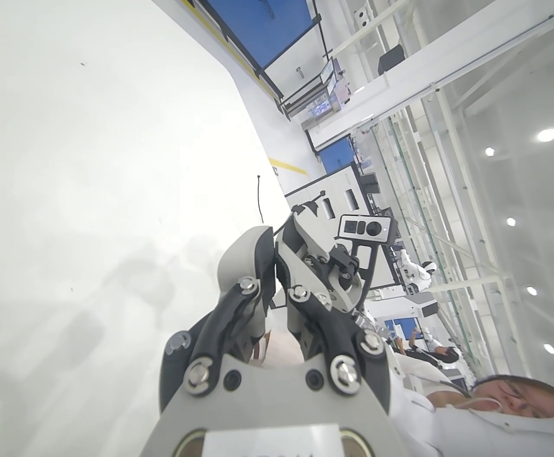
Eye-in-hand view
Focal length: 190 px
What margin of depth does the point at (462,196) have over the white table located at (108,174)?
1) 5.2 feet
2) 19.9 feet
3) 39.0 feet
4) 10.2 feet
4) 10.2 feet

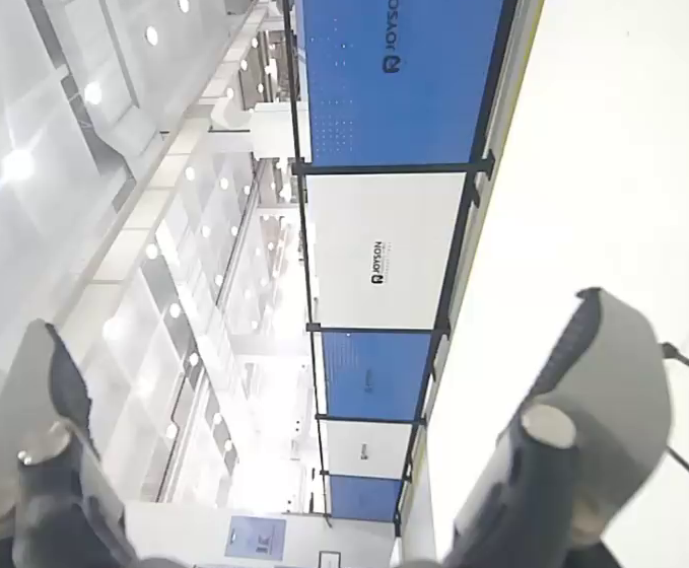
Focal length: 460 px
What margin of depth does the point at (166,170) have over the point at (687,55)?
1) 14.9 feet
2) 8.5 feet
1) 14.9 feet

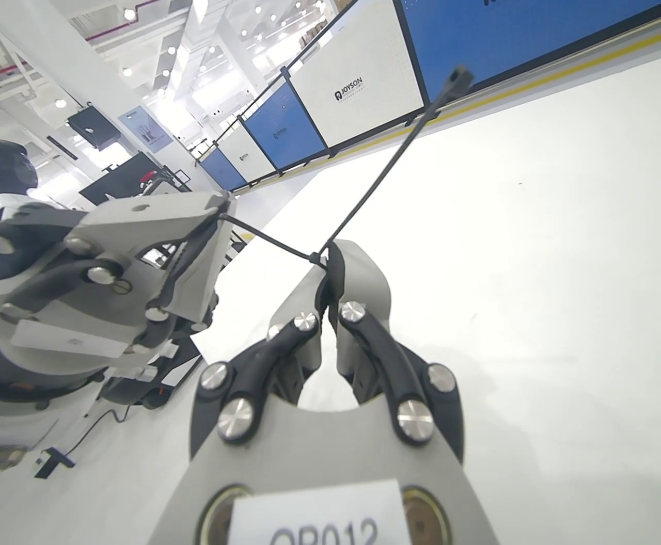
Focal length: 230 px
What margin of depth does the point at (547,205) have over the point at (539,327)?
0.2 feet

